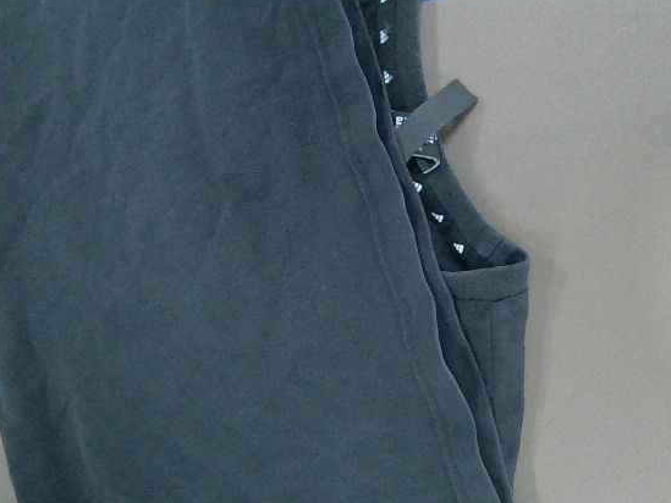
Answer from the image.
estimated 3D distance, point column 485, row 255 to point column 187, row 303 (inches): 7.0
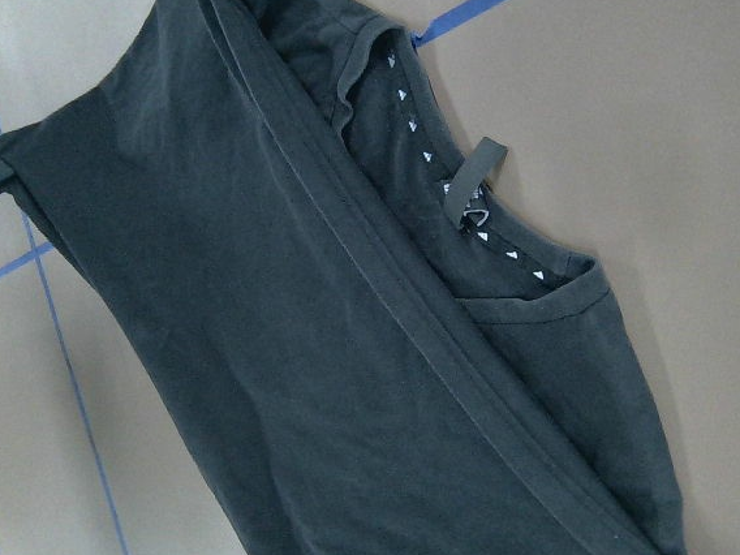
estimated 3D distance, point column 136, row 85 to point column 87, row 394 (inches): 13.0
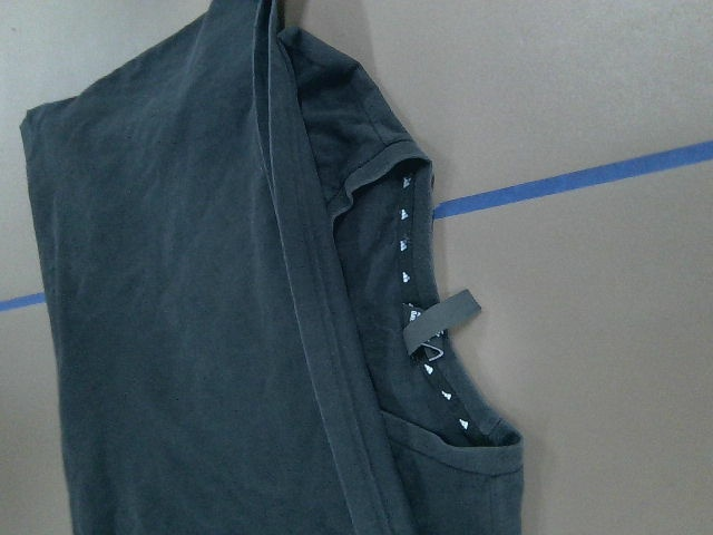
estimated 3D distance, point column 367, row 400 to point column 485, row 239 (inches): 4.9
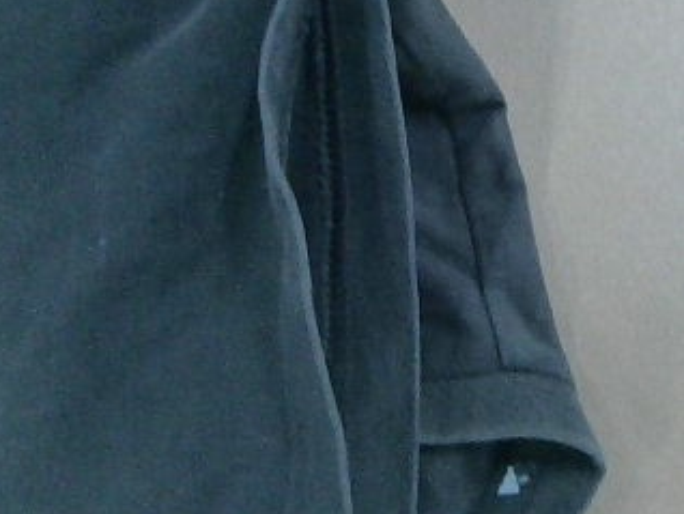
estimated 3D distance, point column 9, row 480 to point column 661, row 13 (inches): 7.4
